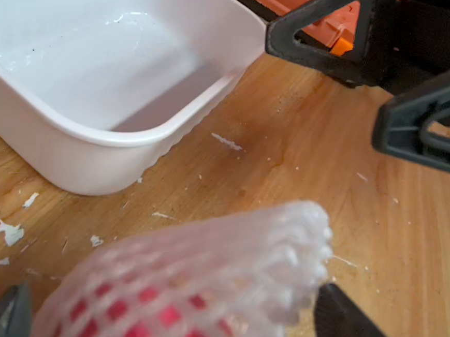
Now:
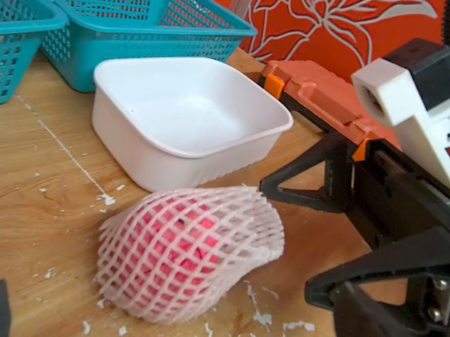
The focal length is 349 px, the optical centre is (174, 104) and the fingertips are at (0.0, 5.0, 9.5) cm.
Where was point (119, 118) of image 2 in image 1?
[2, 87]
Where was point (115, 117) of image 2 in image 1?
out of view
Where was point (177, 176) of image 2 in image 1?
[121, 169]
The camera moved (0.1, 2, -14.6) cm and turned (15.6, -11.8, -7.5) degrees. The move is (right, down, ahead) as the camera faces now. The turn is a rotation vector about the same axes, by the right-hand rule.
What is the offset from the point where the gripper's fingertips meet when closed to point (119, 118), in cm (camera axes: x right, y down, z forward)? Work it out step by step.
Match in image 1: (2, 87)
Lens distortion: small
With the camera's turn undone = (2, 87) rotated by (-15.6, 11.8, 7.5) degrees = (80, 164)
Disparity in y = 164 - 118 = 46 px
Pixels from centre = 164 - 104 = 60 px
Depth = (focal length × move down - pixels from centre × move ahead) / disparity = (349 × 2 - 60 × (-14.6)) / 46 = (698 - (-876)) / 46 = 1574 / 46 = 34.2 cm
Right of the camera = (x - centre x) × depth / focal length = (119 - 174) × 34.2 / 349 = -5.4 cm
Down from the camera = (y - centre y) × depth / focal length = (118 - 104) × 34.2 / 349 = 1.4 cm
From the fingertips = (right, down, depth) - fingertips = (-5.4, 1.4, 34.2) - (0.0, 5.0, 9.5) = (-5.4, -3.6, 24.7) cm
Between the fingers? no
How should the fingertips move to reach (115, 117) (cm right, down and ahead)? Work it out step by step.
Match in image 1: out of view, so can't triangulate
Depth by eye ≈ 34.3 cm
Right of the camera = (x - centre x) × depth / focal length = (115 - 174) × 34.3 / 349 = -5.8 cm
Down from the camera = (y - centre y) × depth / focal length = (117 - 104) × 34.3 / 349 = 1.3 cm
From the fingertips = (right, down, depth) - fingertips = (-5.8, 1.3, 34.3) - (0.0, 5.0, 9.5) = (-5.8, -3.7, 24.8) cm
Between the fingers? no
